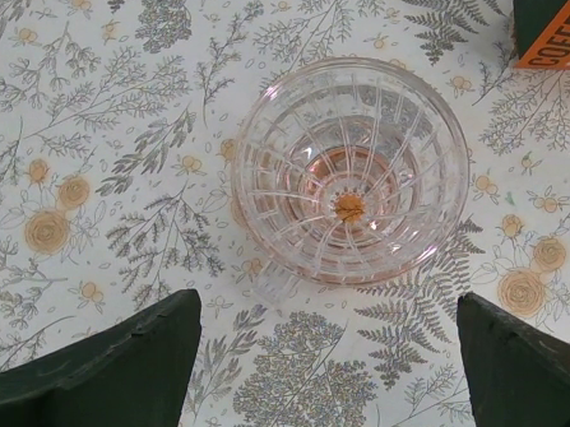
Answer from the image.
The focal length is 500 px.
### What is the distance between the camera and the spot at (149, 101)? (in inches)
Around 18.4 inches.

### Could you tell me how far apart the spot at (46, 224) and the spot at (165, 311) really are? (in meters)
My estimate is 0.376 meters.

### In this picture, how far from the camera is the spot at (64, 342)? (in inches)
I'd estimate 17.0 inches.

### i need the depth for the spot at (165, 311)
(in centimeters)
The camera is 12.3 centimeters from the spot at (165, 311).

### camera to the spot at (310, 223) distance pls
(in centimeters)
Its depth is about 26.1 centimeters.

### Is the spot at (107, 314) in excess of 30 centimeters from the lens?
yes

